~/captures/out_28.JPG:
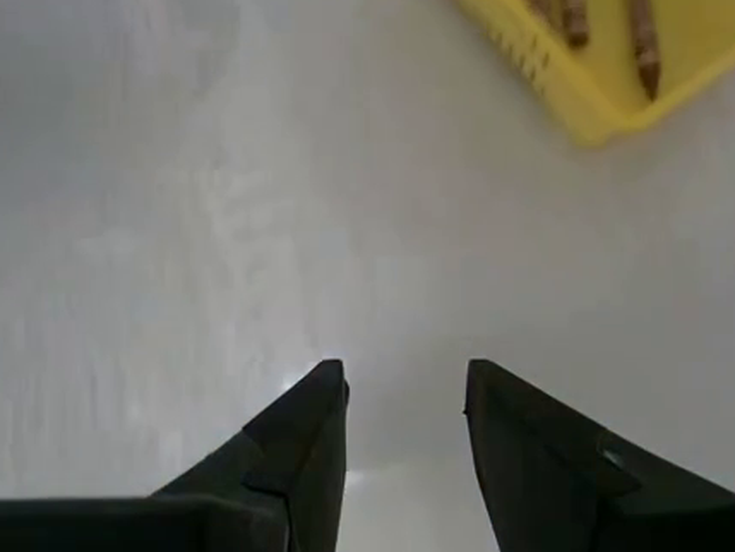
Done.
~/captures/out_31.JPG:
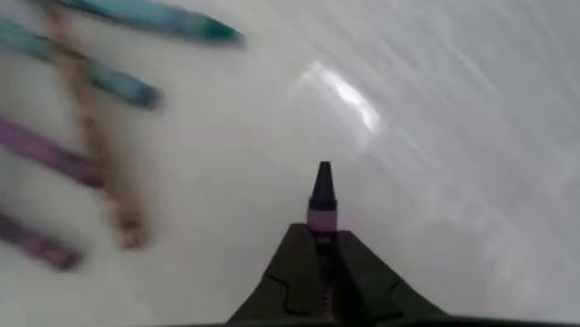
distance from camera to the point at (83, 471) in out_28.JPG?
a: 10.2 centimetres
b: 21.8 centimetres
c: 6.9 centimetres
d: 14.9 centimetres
b
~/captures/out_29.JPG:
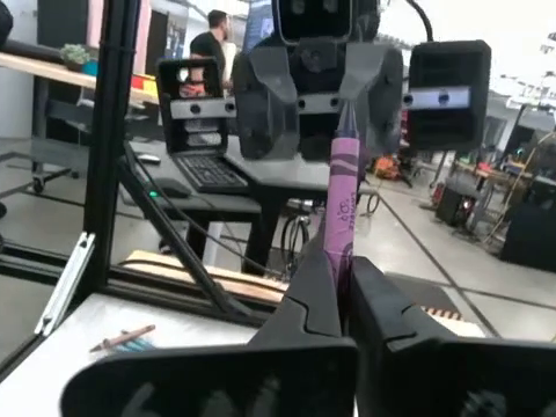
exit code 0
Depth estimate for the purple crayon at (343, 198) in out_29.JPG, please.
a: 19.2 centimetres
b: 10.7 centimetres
b
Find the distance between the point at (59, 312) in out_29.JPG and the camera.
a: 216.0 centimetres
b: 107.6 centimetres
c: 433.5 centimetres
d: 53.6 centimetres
d
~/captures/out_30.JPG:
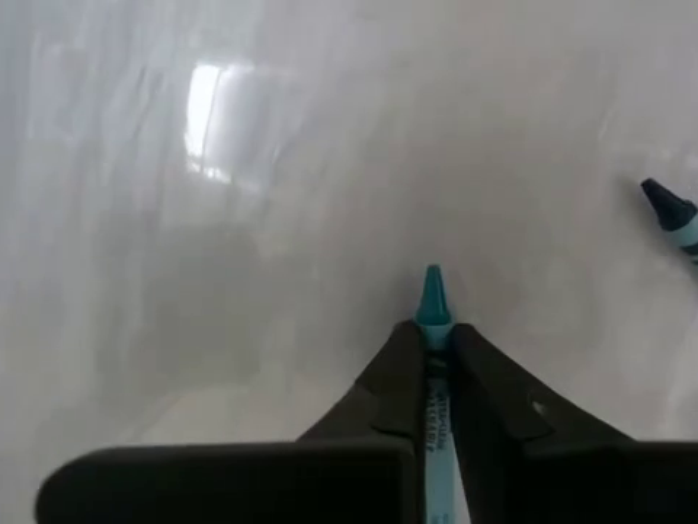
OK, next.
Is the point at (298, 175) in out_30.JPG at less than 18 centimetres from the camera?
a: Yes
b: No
a
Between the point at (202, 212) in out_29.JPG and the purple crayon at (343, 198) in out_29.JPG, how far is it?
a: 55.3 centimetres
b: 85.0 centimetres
b
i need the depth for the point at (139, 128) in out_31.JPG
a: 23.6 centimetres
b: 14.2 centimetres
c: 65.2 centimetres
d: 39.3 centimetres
b
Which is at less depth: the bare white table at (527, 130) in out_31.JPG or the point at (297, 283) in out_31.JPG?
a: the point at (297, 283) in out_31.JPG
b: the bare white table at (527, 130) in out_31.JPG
a
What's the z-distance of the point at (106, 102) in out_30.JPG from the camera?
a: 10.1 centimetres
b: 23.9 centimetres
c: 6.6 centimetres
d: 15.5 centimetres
a
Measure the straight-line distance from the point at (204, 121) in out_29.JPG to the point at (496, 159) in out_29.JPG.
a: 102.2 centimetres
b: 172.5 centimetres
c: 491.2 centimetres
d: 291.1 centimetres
c
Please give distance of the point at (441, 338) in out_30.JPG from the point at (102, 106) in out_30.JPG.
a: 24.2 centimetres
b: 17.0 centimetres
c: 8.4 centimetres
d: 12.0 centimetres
c
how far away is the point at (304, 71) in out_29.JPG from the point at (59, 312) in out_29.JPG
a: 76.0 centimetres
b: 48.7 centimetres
b
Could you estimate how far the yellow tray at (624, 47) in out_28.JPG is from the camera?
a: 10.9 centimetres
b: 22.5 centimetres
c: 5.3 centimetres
b
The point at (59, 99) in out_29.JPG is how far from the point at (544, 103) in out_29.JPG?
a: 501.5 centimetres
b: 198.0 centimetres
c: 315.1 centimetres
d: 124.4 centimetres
a
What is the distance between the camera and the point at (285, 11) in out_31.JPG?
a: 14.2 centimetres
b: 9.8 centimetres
a
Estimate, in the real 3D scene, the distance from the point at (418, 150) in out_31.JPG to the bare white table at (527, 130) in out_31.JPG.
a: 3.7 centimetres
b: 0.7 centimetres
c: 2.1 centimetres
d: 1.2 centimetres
a
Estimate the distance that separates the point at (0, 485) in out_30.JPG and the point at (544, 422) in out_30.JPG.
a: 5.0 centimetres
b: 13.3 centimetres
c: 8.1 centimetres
b
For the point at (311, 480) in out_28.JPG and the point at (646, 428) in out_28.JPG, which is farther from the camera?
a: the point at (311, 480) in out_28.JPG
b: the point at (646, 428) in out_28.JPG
b
